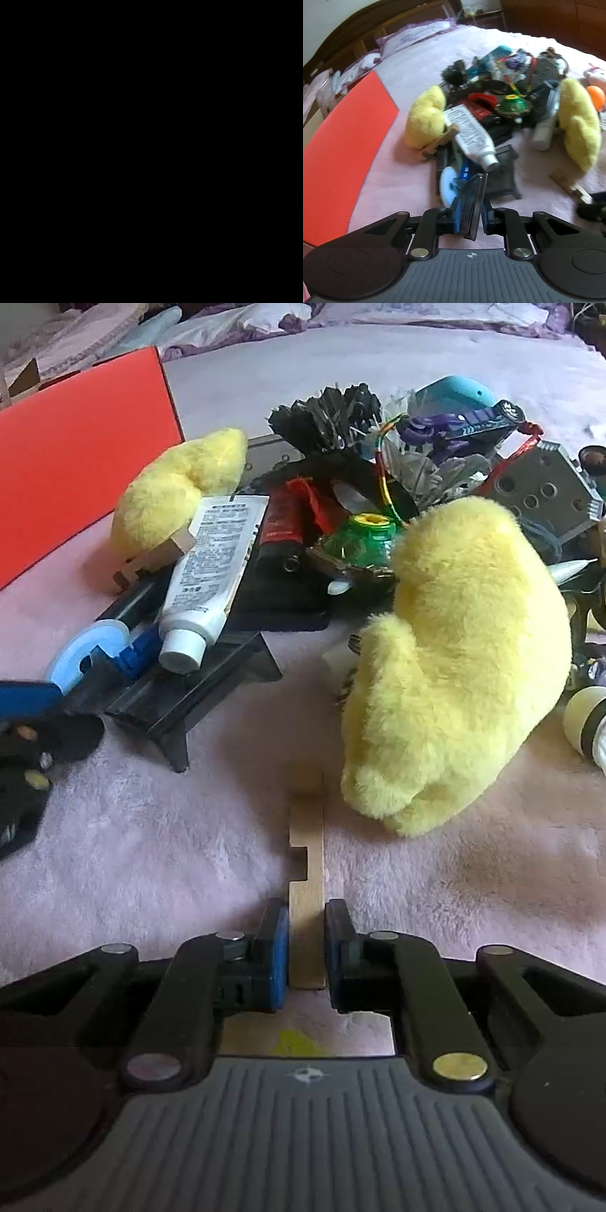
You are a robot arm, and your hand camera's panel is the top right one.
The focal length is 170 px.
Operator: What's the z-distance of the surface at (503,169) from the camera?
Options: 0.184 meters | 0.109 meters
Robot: 0.184 meters
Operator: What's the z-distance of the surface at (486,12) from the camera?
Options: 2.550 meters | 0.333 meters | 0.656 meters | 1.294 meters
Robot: 1.294 meters
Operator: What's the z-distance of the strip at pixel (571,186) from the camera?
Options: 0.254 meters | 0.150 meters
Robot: 0.150 meters
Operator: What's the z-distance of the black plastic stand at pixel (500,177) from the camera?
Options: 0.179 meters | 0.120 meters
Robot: 0.179 meters
